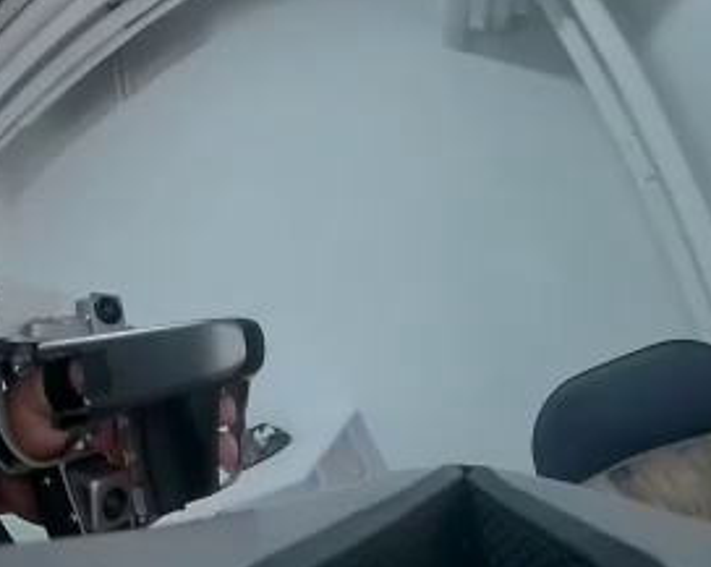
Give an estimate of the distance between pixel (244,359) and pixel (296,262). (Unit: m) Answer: 1.58 m
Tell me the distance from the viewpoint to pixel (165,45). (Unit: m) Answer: 1.92 m
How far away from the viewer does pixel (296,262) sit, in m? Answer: 1.74 m
